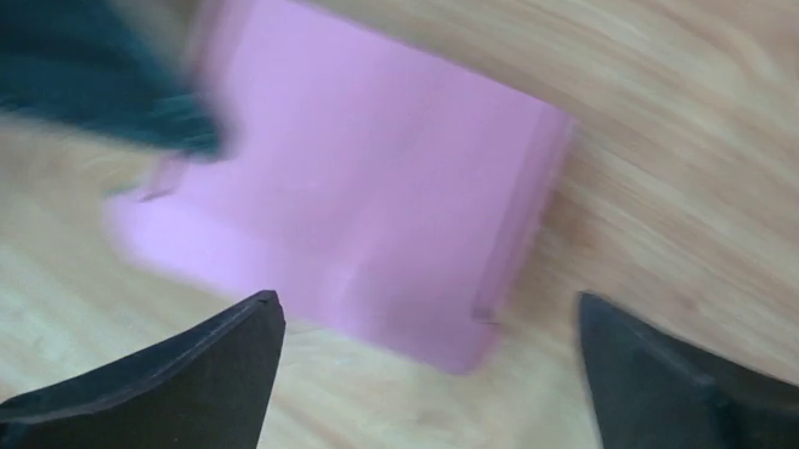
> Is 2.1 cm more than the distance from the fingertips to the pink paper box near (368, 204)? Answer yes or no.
No
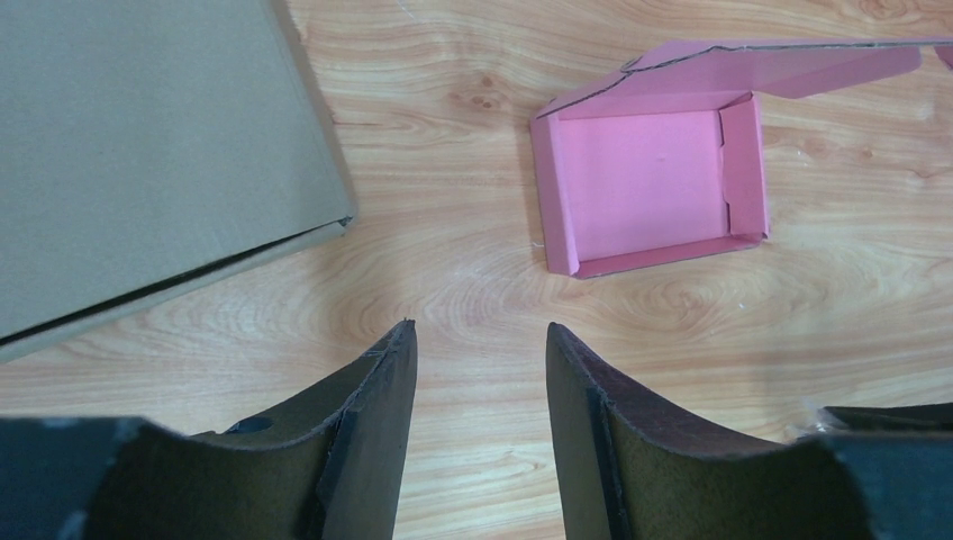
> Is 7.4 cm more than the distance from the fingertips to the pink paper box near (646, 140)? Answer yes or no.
No
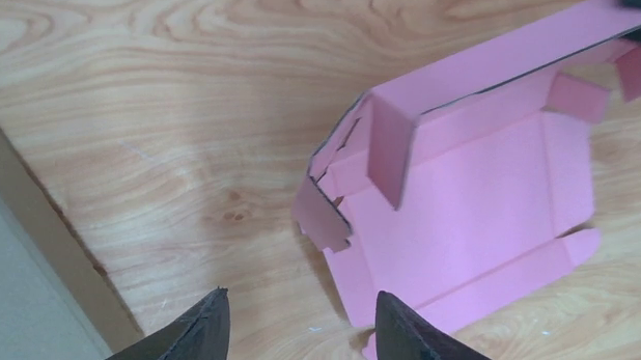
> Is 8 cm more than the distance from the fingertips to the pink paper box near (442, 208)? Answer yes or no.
No
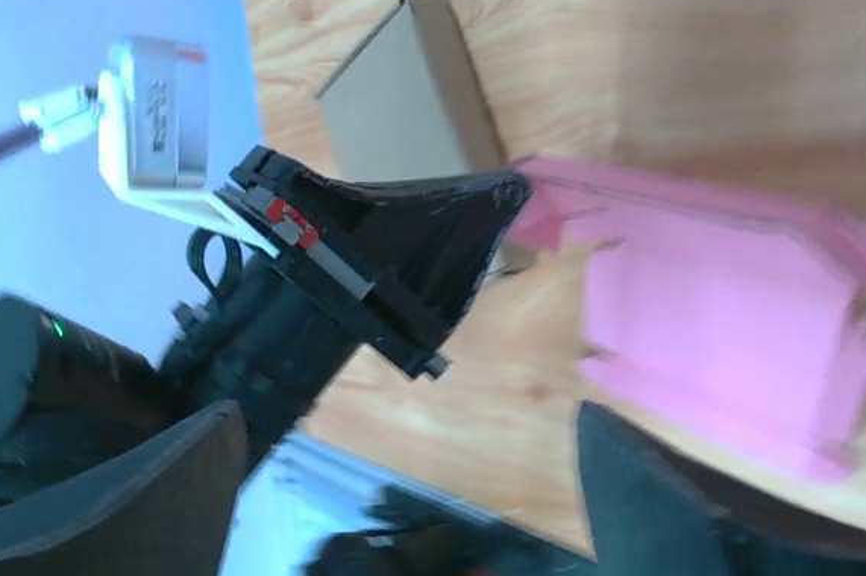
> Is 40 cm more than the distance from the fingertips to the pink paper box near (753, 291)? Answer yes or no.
Yes
